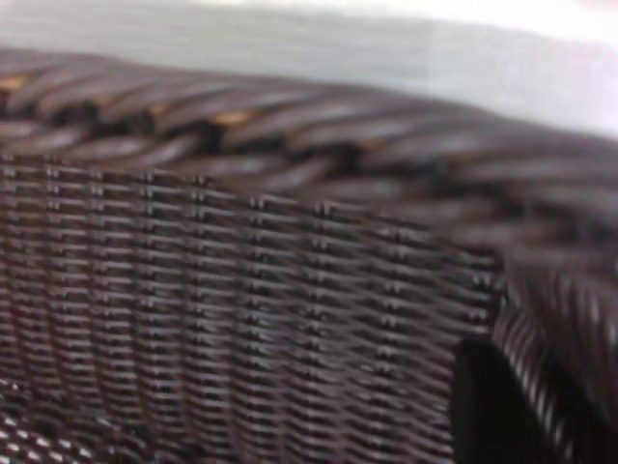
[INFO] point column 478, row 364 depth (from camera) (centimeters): 11.2
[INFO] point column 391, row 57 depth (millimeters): 168
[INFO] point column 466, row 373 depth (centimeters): 11.2
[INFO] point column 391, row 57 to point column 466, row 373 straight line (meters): 0.095
